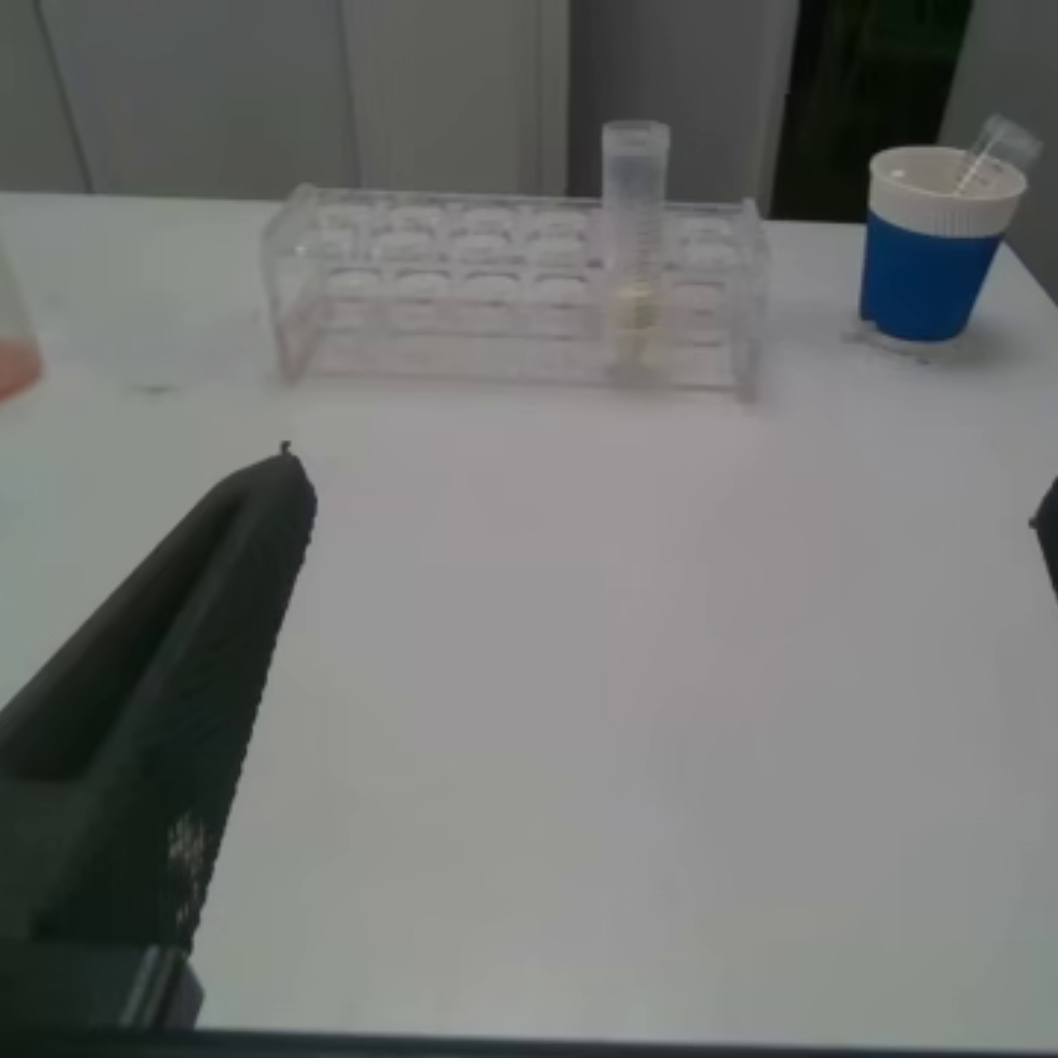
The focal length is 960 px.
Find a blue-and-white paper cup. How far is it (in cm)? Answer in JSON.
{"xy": [933, 233], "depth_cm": 47.4}
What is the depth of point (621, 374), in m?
0.48
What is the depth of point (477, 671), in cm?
33.4
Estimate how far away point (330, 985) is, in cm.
24.9
